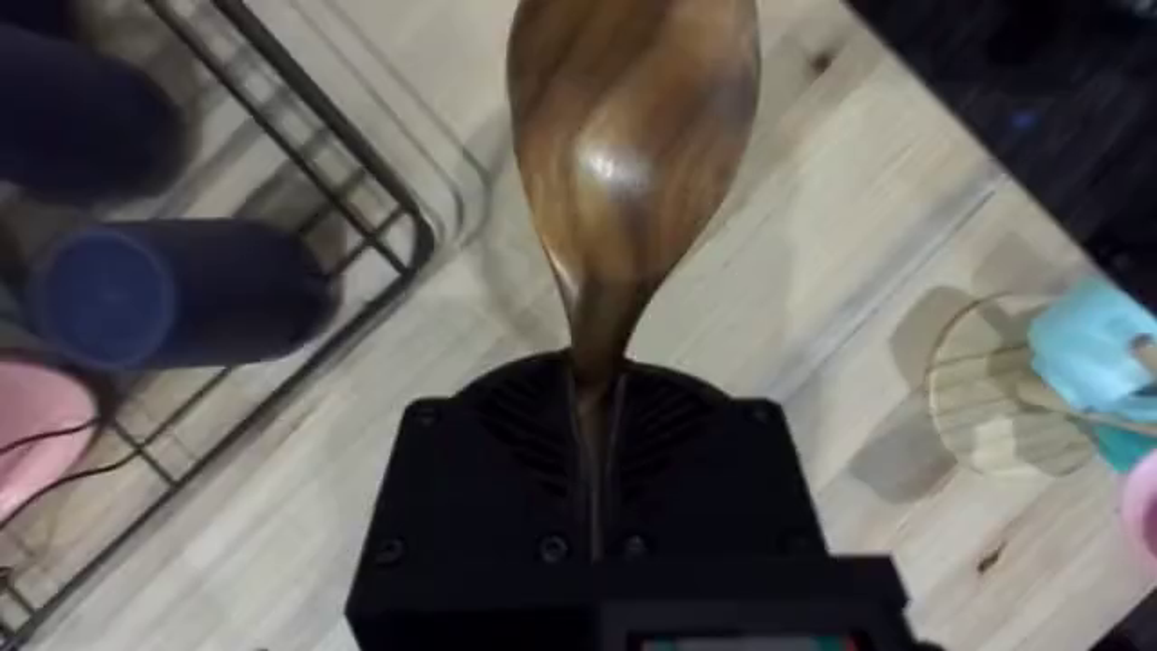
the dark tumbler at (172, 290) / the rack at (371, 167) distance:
82 millimeters
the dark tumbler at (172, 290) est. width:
56 millimeters
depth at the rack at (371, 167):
256 millimeters
